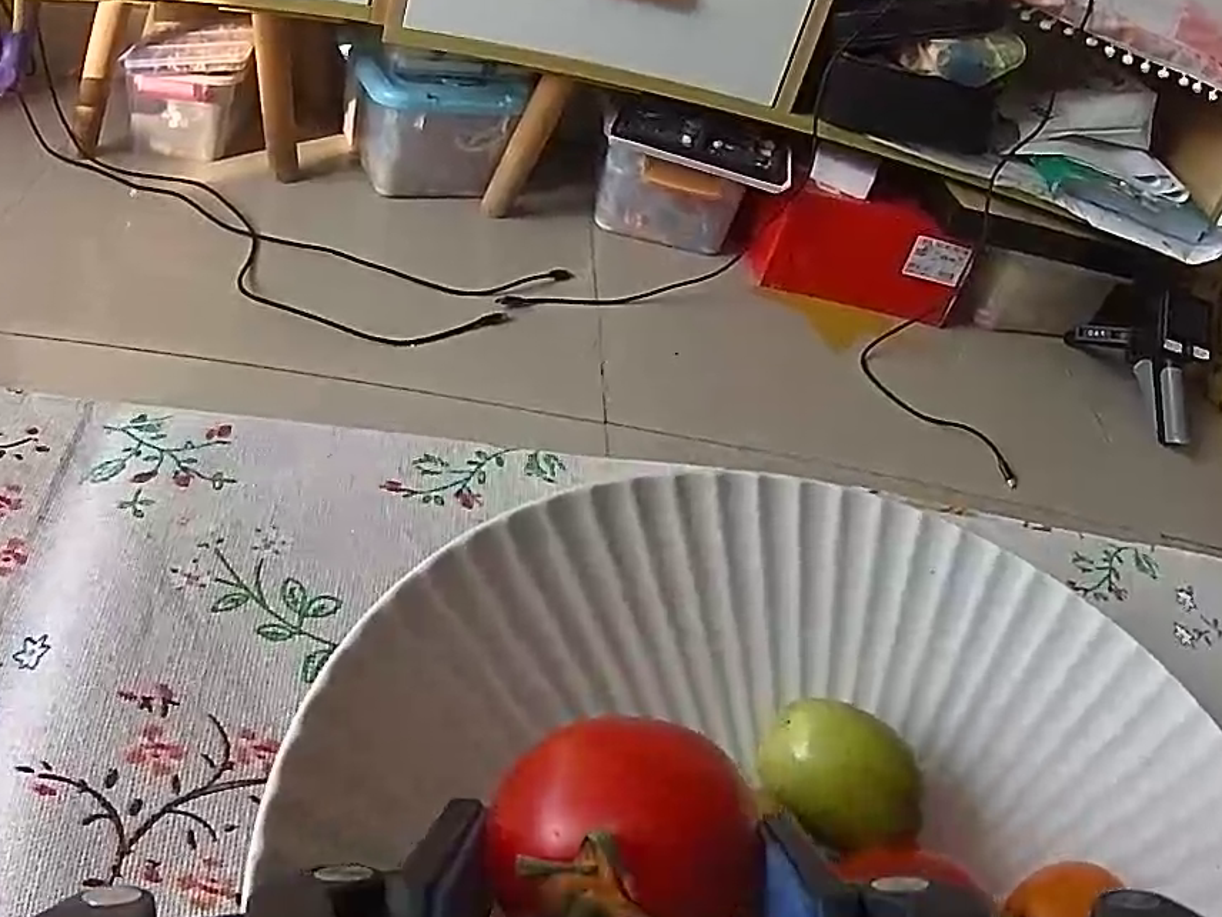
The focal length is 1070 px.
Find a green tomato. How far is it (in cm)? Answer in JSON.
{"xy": [831, 760], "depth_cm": 19.0}
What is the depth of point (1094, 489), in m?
1.01
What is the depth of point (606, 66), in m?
0.90
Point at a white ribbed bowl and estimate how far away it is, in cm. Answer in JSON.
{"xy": [704, 599], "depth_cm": 21.4}
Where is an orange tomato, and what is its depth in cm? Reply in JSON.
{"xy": [1052, 896], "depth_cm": 17.9}
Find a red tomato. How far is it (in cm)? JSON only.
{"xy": [624, 850], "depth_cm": 13.1}
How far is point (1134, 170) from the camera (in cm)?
98.7
